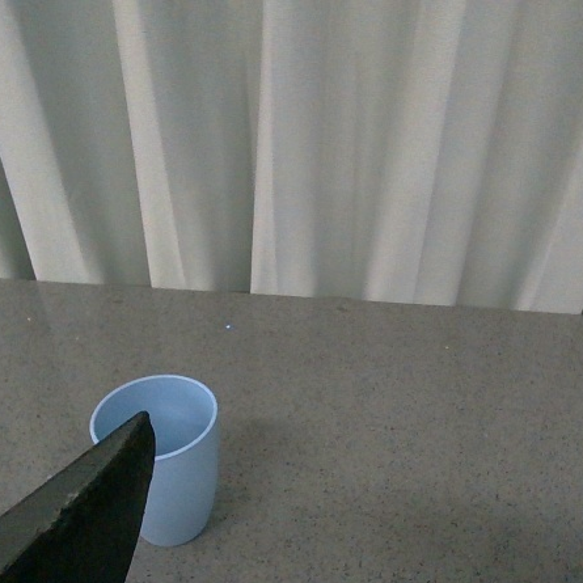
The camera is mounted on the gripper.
Approach-axis distance from fingertips to the blue cup at column 181, row 405, please.
Answer:
220 millimetres
Compute the lateral displacement of the blue cup at column 181, row 405 from the center of the fingertips.
Answer:
108 millimetres to the left
